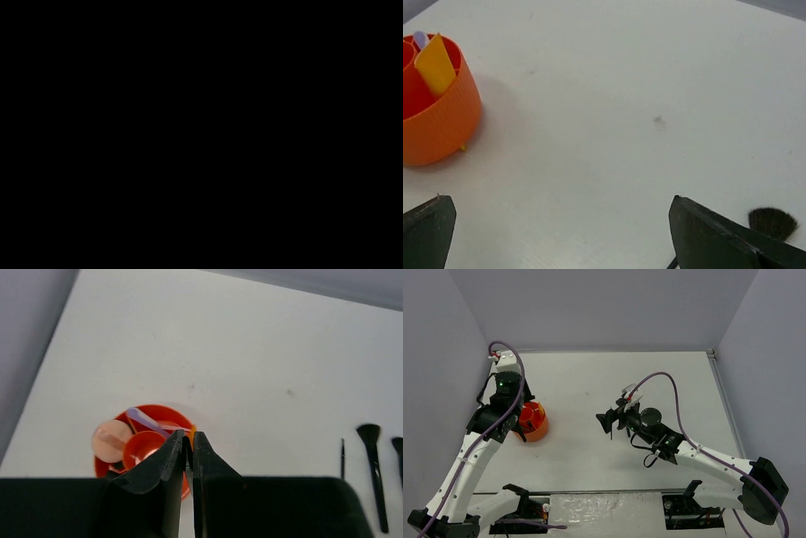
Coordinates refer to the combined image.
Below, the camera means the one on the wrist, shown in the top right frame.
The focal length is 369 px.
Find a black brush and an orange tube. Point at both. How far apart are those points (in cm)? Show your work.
Black brush: pixel (772, 222), depth ≈ 33.3 cm
Orange tube: pixel (437, 65), depth ≈ 36.7 cm
Offset in the image plane ≈ 35.2 cm
Depth offset = 36.7 − 33.3 = 3.4 cm
Total distance = √(offset in the image plane² + depth offset²) = √(35.2² + 3.4²) = 35.4 cm
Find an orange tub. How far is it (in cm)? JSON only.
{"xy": [417, 117], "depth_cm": 37.1}
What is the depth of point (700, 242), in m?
0.115
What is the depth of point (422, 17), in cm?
64.2
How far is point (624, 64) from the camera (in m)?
0.497
